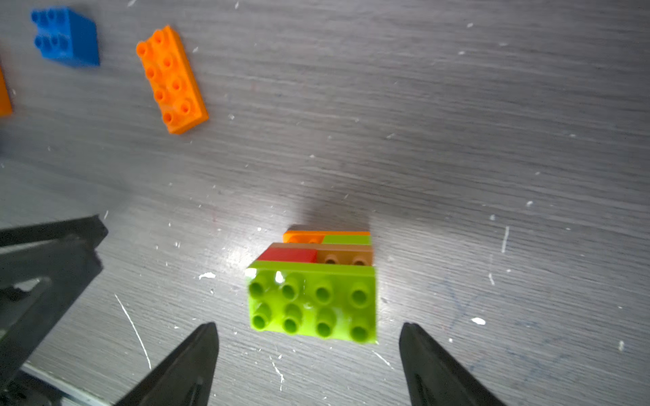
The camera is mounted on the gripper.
which is deeper the point at x=546, y=92 or the point at x=75, y=94
Answer: The point at x=75, y=94
Which of the two, the point at x=198, y=229 or the point at x=382, y=282, is further from the camera?
Answer: The point at x=198, y=229
What depth would a depth sensor at the camera report for the point at x=119, y=16, in centimetres? A rough figure will do.
Answer: 18 cm
How far off is the point at x=203, y=309 from whoever took this picture, in centimetres? A rough figure will do.
Answer: 21 cm
Judge whether the point at x=243, y=62 lies more than 10 cm away from the camera.
Answer: Yes
